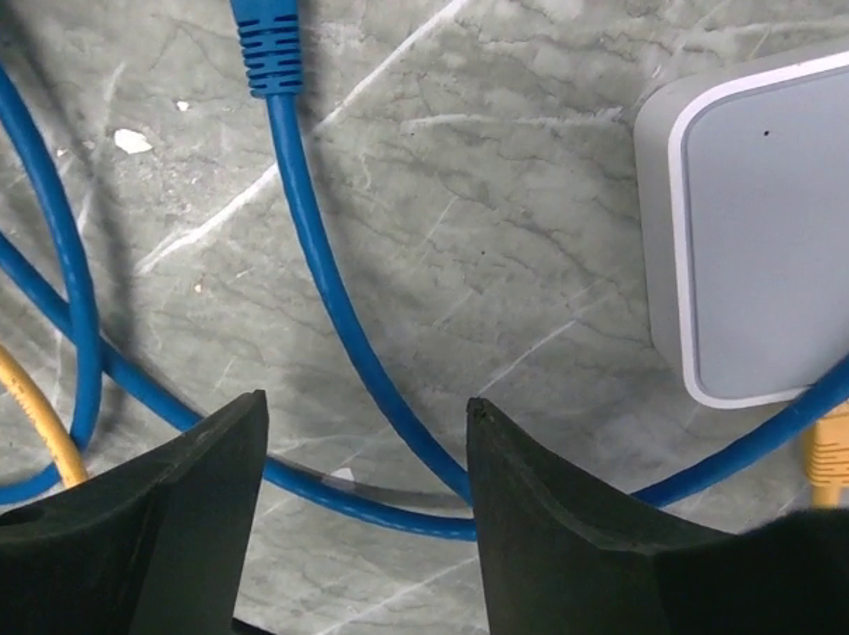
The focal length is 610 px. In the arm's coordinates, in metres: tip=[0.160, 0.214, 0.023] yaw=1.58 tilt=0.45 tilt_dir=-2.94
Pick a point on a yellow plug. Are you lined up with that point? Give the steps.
Yellow plug: pixel (839, 435)
Spot straight below the gripper: (364, 399)
Error right in the image ≈ 0.113 m
Error up in the image ≈ -0.002 m
Image right, in the arm's axes = (cos(yaw), sin(yaw)) = (cos(1.58), sin(1.58)) = (-0.009, 1.000)
Image up, in the arm's axes = (-sin(yaw), cos(yaw)) = (-1.000, -0.009)
Move = error right × image right + error up × image up = 0.113 × (-0.009, 1.000) + (-0.002) × (-1.000, -0.009) = (0.001, 0.113) m
Goal = tip + move = (0.160, 0.214) + (0.001, 0.113) = (0.161, 0.327) m
Distance to move = √(0.001² + 0.113²) = 0.113 m
Lined up (within 0.02 m)? 0.113 ≥ 0.02, so no
